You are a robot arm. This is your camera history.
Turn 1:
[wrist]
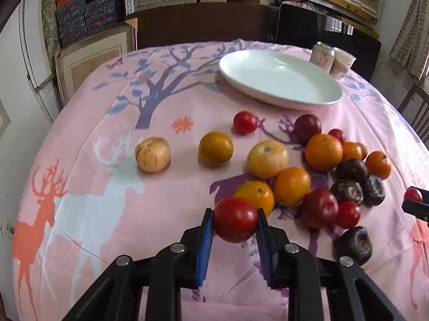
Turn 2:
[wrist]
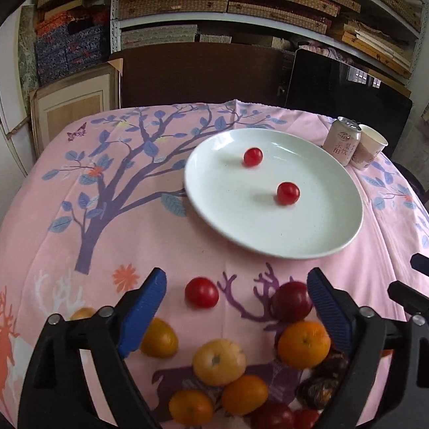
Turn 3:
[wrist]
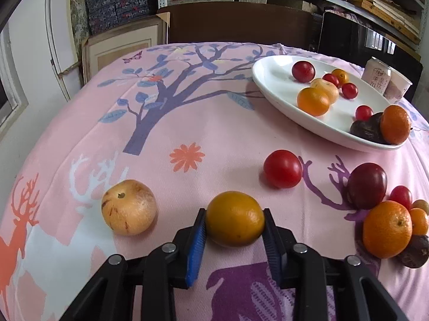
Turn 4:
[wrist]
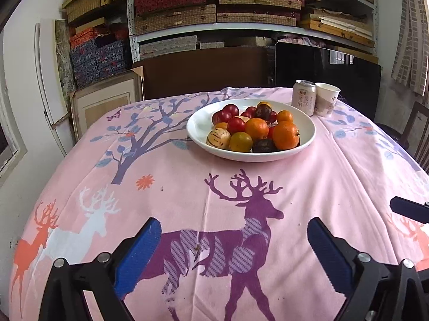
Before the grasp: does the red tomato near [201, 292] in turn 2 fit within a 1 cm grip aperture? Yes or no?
no
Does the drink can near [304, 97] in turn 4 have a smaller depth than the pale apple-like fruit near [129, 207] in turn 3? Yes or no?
no
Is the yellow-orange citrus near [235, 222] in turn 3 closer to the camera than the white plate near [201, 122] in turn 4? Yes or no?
yes
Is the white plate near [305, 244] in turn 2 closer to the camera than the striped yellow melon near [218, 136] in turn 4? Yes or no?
yes
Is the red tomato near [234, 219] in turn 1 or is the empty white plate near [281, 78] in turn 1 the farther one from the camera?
empty white plate
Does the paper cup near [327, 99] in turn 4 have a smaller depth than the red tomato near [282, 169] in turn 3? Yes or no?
no
